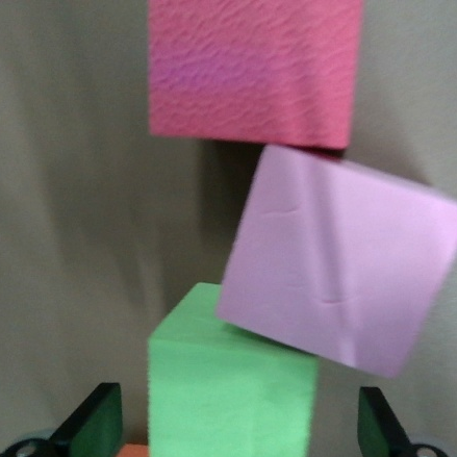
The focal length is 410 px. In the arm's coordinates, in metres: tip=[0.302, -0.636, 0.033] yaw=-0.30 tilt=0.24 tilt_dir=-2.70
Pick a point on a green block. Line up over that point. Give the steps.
Green block: pixel (230, 411)
Going straight down, the gripper lands at: (241, 406)
Error right in the image: about 0.001 m
Error up in the image: about 0.011 m
Image right, in the arm's axes = (cos(yaw), sin(yaw)) = (cos(-0.30), sin(-0.30)) = (0.955, -0.296)
Image up, in the arm's axes = (-sin(yaw), cos(yaw)) = (0.296, 0.955)
Move = error right * image right + error up * image up = 0.001 * (0.955, -0.296) + 0.011 * (0.296, 0.955) = (0.004, 0.010) m
Goal = tip + move = (0.302, -0.636) + (0.004, 0.010) = (0.306, -0.626) m
Length of the move = sqrt(0.004^2 + 0.010^2) = 0.011 m
Lined up before the move (within 0.02 m)? 0.011 < 0.02, so yes
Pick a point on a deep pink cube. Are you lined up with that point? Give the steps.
Deep pink cube: pixel (253, 67)
Going straight down, the gripper lands at: (241, 406)
Error right in the image: about 0.012 m
Error up in the image: about 0.124 m
Image right, in the arm's axes = (cos(yaw), sin(yaw)) = (cos(-0.30), sin(-0.30)) = (0.955, -0.296)
Image up, in the arm's axes = (-sin(yaw), cos(yaw)) = (0.296, 0.955)
Move = error right * image right + error up * image up = 0.012 * (0.955, -0.296) + 0.124 * (0.296, 0.955) = (0.048, 0.115) m
Goal = tip + move = (0.302, -0.636) + (0.048, 0.115) = (0.350, -0.521) m
Length of the move = sqrt(0.048^2 + 0.115^2) = 0.125 m
Lined up (within 0.02 m)? 0.125 >= 0.02, so no
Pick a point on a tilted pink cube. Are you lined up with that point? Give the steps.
Tilted pink cube: pixel (346, 259)
Going straight down, the gripper lands at: (241, 406)
Error right in the image: about 0.039 m
Error up in the image: about 0.069 m
Image right, in the arm's axes = (cos(yaw), sin(yaw)) = (cos(-0.30), sin(-0.30)) = (0.955, -0.296)
Image up, in the arm's axes = (-sin(yaw), cos(yaw)) = (0.296, 0.955)
Move = error right * image right + error up * image up = 0.039 * (0.955, -0.296) + 0.069 * (0.296, 0.955) = (0.058, 0.054) m
Goal = tip + move = (0.302, -0.636) + (0.058, 0.054) = (0.360, -0.582) m
Length of the move = sqrt(0.058^2 + 0.054^2) = 0.079 m
Lined up (within 0.02 m)? 0.079 >= 0.02, so no
